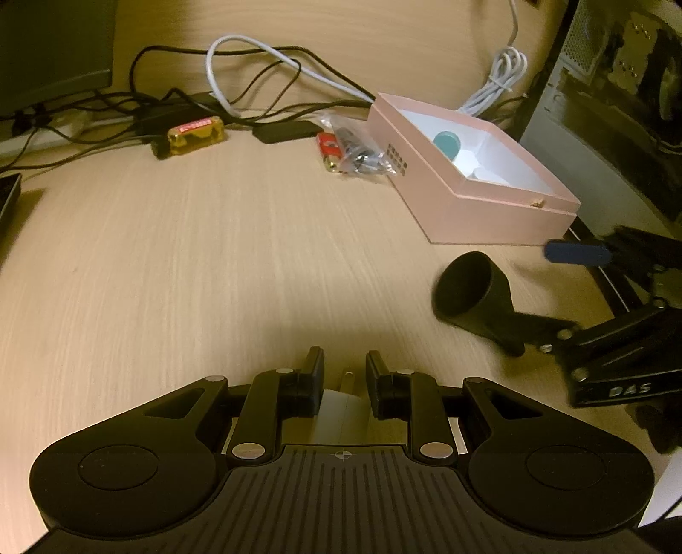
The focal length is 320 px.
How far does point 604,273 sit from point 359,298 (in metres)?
0.315

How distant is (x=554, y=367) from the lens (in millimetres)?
201

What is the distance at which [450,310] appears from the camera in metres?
0.202

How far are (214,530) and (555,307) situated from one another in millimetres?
308

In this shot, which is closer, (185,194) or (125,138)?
(185,194)

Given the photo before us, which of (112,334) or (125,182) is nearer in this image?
(112,334)

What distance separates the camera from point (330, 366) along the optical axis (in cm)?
16.9

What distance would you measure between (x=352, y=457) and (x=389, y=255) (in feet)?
0.631

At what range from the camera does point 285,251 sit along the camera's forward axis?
0.719ft

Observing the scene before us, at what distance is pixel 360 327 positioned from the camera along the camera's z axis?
0.625 feet

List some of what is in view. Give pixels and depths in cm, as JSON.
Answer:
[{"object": "yellow battery pack", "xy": [196, 134], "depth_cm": 27.7}, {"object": "red battery", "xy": [330, 151], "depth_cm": 30.9}]

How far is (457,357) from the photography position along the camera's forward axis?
19.0 cm

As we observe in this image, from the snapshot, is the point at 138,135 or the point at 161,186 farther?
the point at 138,135

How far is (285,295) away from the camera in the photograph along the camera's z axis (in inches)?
7.65

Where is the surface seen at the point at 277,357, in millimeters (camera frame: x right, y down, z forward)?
(-34, 42, 165)

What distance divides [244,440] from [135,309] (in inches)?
5.55

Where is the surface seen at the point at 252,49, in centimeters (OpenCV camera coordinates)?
(-11.0, -28.6, 30.7)

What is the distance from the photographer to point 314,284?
0.205 m
